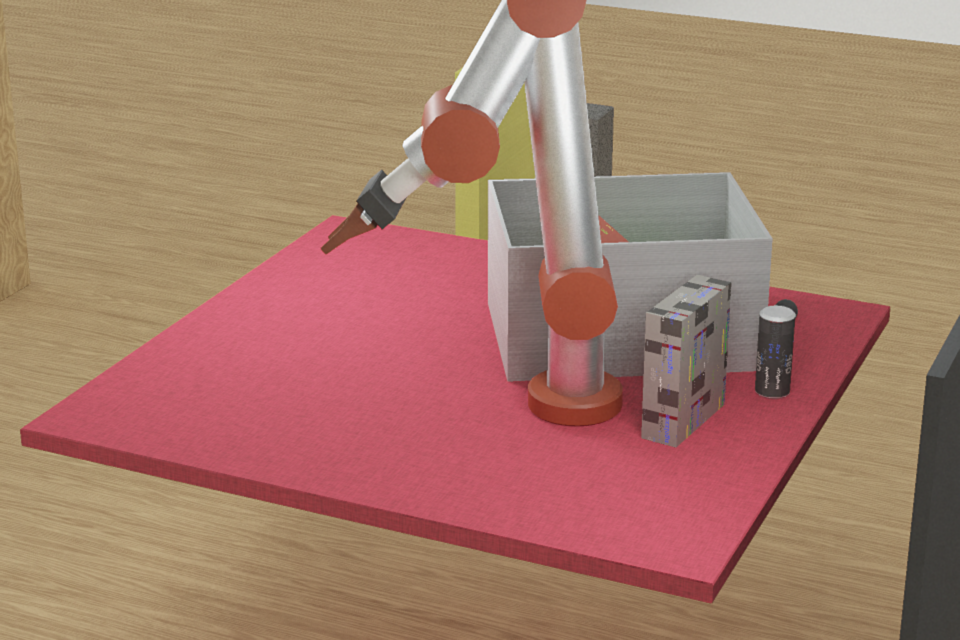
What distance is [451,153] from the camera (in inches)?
104.06

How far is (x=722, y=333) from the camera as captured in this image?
2.823 m

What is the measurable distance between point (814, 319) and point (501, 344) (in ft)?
1.763

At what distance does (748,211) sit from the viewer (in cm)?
303.9

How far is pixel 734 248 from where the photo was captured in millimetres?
2912

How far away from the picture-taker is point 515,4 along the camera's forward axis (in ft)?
8.461

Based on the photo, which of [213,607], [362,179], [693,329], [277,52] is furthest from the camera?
[277,52]

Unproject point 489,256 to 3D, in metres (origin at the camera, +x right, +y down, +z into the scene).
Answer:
(0.016, -0.104, 3.182)

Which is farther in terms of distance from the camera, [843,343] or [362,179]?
[362,179]

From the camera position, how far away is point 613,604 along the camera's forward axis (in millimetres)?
3678

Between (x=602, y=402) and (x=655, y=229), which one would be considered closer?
(x=602, y=402)

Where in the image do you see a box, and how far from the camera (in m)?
(685, 360), 2.725 m

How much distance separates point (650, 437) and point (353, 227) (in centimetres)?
52.2

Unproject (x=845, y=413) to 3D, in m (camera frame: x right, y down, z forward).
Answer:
(0.835, 0.214, 4.420)

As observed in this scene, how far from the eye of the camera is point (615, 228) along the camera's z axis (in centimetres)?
320.0

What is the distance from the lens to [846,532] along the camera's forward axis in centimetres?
392.6

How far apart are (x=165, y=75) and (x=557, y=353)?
4.337 metres

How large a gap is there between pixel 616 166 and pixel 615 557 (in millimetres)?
3588
